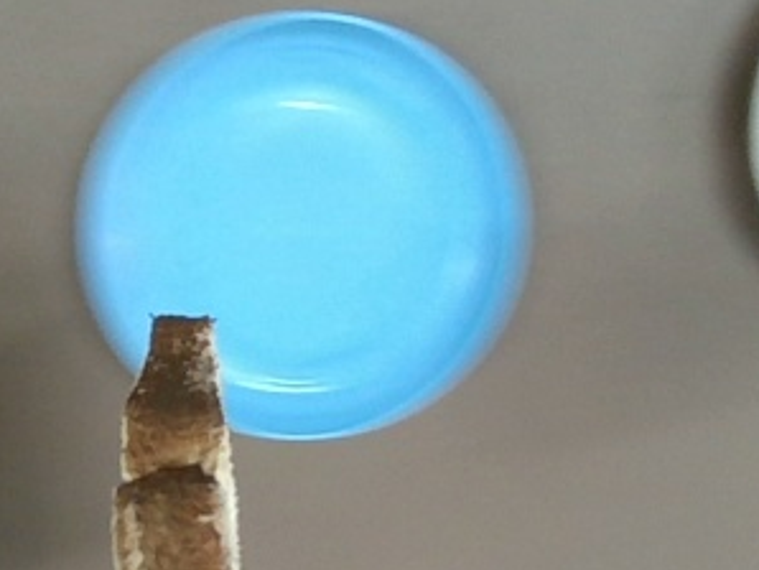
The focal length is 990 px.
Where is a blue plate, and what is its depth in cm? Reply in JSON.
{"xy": [306, 181], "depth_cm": 46.3}
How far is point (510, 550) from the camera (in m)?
0.541
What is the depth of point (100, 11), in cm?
44.1
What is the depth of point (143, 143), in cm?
44.6
